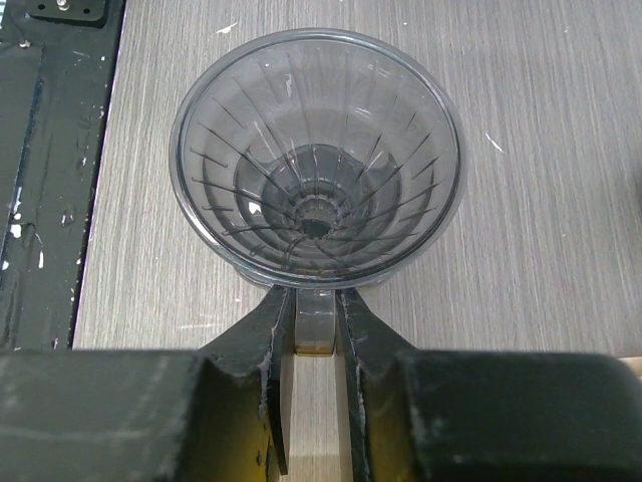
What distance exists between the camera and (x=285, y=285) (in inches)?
4.89

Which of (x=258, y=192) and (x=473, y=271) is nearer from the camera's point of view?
(x=258, y=192)

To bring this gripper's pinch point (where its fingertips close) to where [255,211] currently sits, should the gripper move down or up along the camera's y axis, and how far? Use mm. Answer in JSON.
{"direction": "up", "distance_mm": 31}

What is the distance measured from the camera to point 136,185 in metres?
0.346

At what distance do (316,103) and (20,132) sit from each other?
0.316 meters

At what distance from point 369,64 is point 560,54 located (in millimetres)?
387

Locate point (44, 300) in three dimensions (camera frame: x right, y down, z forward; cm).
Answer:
(-22.5, 4.9, 31.5)

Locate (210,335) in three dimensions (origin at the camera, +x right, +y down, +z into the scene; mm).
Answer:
(-93, 78, 323)

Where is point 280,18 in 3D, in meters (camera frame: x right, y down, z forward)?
(-0.044, -0.229, 0.402)

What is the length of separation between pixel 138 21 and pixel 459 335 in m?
0.428

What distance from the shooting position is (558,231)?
1.241 ft

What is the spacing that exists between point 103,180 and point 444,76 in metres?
0.347

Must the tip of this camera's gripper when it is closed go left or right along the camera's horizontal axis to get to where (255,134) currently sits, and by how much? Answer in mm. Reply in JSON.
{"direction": "left", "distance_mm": 27}

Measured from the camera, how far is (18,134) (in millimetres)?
342

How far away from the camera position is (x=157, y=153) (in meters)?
0.355

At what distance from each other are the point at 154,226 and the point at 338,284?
0.869ft

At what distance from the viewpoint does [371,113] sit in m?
0.170

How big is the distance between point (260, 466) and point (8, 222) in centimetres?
36.1

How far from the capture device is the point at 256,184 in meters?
0.177

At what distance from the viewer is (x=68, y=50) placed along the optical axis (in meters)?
0.367

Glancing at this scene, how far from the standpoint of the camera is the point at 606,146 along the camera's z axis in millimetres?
407

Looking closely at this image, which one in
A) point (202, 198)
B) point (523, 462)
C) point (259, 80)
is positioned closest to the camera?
point (523, 462)

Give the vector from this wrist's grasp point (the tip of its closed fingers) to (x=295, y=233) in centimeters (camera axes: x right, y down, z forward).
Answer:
(-1.0, -2.1, 3.5)

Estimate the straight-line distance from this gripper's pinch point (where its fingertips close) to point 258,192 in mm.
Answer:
55

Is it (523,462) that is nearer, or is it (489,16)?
(523,462)

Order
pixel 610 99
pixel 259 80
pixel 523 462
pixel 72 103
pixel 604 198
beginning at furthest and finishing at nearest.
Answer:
1. pixel 610 99
2. pixel 604 198
3. pixel 72 103
4. pixel 259 80
5. pixel 523 462
